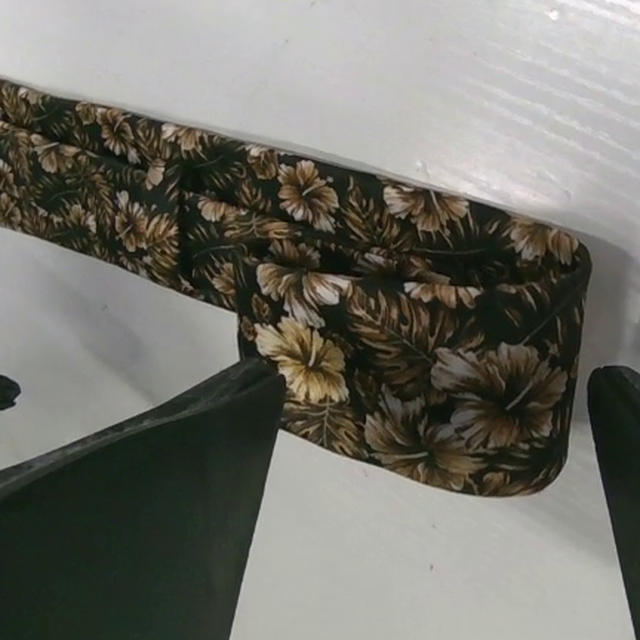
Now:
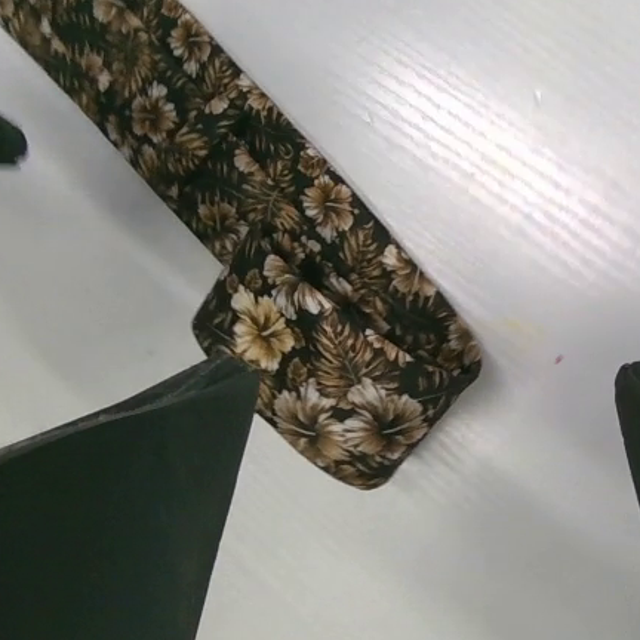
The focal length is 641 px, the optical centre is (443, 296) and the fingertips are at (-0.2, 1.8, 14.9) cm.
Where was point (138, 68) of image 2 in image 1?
[101, 190]
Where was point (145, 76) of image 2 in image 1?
[109, 192]
